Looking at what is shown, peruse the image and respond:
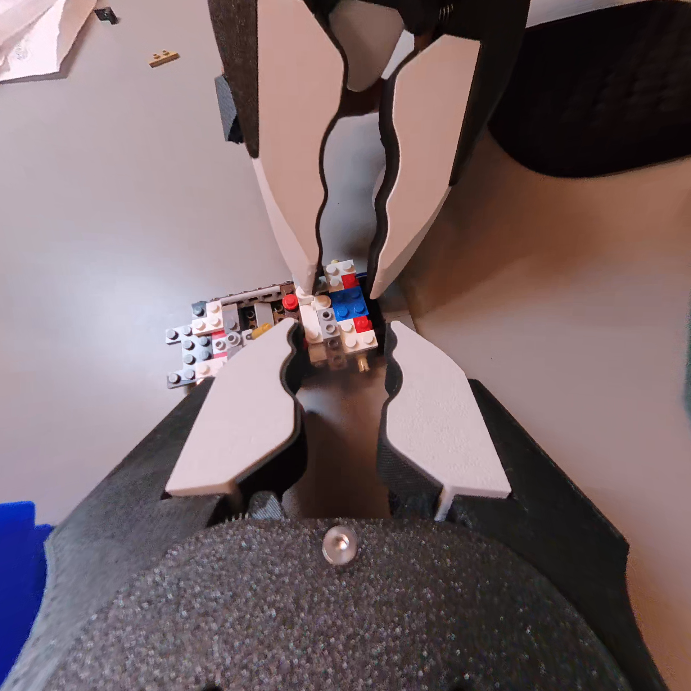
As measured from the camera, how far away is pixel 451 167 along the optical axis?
0.359 ft

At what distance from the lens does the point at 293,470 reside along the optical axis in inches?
2.87

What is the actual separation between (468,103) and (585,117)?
13.7cm

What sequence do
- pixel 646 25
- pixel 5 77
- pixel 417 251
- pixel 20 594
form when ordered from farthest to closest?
pixel 5 77 → pixel 646 25 → pixel 417 251 → pixel 20 594

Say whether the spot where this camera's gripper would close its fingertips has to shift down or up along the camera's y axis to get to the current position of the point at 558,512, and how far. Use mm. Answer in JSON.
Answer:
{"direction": "down", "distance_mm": 43}

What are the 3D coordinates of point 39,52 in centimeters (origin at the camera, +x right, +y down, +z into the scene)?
(-25.6, -24.5, 24.2)

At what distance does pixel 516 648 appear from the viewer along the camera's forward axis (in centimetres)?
3.9

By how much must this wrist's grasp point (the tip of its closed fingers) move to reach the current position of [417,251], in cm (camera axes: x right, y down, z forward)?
(4.4, -4.7, 3.0)

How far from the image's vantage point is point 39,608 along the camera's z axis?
0.10 meters

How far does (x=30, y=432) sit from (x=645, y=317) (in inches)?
12.77

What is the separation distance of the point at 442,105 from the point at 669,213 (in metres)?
0.17

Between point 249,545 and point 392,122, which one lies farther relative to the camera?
point 392,122

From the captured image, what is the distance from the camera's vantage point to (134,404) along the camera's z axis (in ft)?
0.49

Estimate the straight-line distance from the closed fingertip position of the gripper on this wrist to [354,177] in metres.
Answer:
0.12

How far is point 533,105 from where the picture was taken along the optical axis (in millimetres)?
182

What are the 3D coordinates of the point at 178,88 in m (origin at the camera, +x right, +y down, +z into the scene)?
(-0.134, -0.206, 0.233)

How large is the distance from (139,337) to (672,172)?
337 millimetres

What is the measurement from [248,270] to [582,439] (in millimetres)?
194

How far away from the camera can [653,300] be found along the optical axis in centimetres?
15.5

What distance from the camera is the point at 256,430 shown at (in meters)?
0.07

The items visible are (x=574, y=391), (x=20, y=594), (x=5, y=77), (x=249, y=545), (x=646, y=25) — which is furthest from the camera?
(x=5, y=77)

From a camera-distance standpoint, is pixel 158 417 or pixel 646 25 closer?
pixel 158 417

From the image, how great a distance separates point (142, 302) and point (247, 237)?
2.86 inches

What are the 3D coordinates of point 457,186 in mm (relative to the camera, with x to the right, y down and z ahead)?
(72, -102, 187)

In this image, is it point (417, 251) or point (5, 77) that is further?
point (5, 77)

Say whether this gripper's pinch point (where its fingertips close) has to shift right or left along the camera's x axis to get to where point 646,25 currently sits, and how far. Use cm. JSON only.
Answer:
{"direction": "right", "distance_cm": 20.5}

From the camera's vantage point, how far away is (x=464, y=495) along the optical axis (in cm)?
6.1
